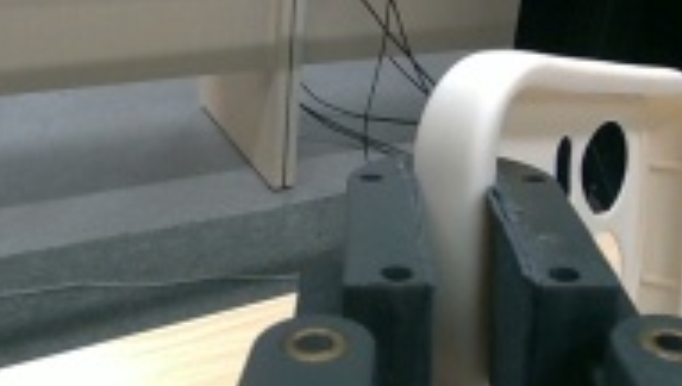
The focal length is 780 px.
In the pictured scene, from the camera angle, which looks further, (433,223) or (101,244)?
(101,244)

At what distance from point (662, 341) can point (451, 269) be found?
0.033 m

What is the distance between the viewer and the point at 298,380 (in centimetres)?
6.6

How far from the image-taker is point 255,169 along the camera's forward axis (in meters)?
2.032

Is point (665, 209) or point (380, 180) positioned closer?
point (380, 180)

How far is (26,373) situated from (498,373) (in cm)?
43.3

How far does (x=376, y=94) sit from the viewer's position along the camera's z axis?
2243 mm

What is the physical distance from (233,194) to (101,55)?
483 mm

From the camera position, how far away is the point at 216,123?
2239mm

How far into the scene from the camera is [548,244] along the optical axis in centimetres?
8.4

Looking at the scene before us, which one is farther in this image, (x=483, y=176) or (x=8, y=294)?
(x=8, y=294)

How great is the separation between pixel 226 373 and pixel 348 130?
5.904 feet

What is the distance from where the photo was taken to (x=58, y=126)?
2.170m

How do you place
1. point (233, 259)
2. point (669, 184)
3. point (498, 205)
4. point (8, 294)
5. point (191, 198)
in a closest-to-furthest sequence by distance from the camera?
point (498, 205) < point (669, 184) < point (8, 294) < point (233, 259) < point (191, 198)

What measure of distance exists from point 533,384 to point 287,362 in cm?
2.7

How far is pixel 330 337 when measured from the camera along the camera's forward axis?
7.3 centimetres

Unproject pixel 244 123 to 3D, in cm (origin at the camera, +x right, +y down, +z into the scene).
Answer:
(-24.9, -18.3, 204.2)

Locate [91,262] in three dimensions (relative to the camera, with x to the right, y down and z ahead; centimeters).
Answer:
(-51.7, 14.4, 164.5)

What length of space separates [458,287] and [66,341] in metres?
1.455

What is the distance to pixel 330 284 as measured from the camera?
0.088 metres

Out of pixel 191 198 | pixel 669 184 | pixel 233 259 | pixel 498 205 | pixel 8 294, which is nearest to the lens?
pixel 498 205

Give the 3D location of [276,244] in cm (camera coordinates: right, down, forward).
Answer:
(-14.1, 11.5, 175.1)

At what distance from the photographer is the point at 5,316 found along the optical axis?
58.41 inches
